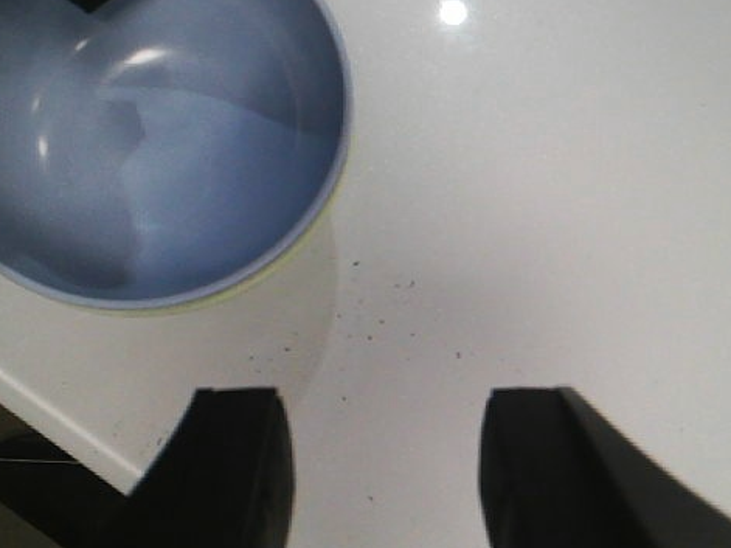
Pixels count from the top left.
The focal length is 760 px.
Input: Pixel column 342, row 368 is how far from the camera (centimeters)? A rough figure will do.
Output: Approx. 29 cm
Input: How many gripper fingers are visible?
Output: Two
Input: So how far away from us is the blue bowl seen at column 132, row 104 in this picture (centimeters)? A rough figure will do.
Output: Approx. 30 cm
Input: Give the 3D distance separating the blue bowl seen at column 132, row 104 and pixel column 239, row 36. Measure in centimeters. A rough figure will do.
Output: Approx. 5 cm
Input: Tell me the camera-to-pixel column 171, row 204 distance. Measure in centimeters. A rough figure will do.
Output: Approx. 30 cm
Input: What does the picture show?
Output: A blue bowl sits on a white surface scattered with small dark specks, with two black gripper fingers at the bottom of the view.
